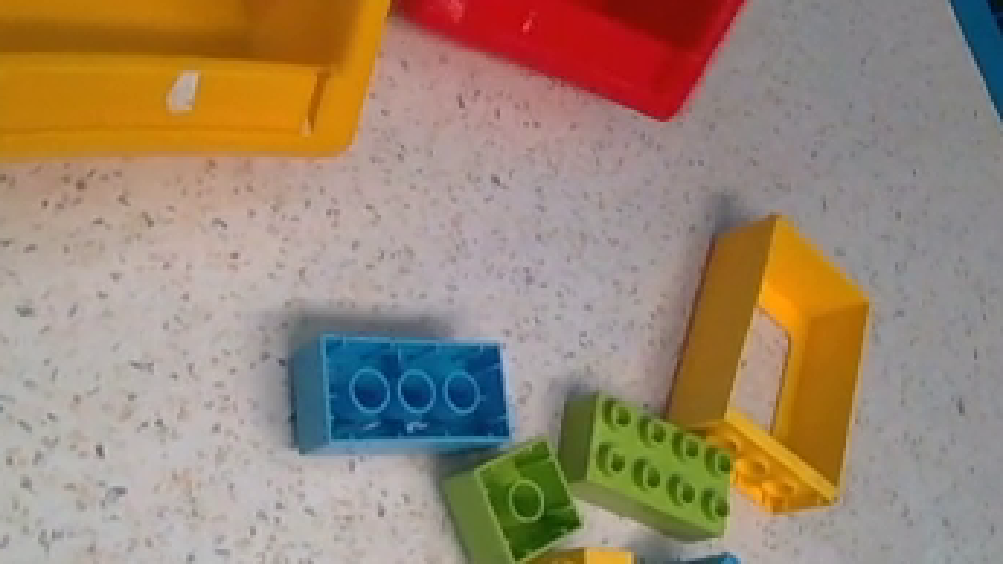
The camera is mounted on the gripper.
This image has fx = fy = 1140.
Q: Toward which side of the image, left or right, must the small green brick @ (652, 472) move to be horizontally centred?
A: left
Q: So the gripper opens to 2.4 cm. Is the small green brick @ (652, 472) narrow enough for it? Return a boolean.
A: false
